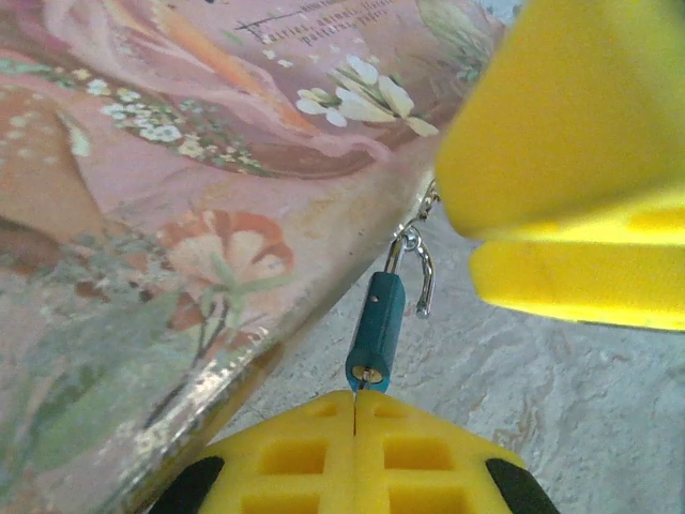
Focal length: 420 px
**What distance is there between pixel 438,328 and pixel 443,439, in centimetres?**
11.9 centimetres

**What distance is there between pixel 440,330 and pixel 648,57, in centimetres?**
15.3 centimetres

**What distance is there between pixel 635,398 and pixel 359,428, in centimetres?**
20.8 centimetres

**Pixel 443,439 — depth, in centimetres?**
6.9 centimetres

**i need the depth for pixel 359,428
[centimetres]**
7.2 centimetres

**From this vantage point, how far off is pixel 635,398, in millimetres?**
214 millimetres

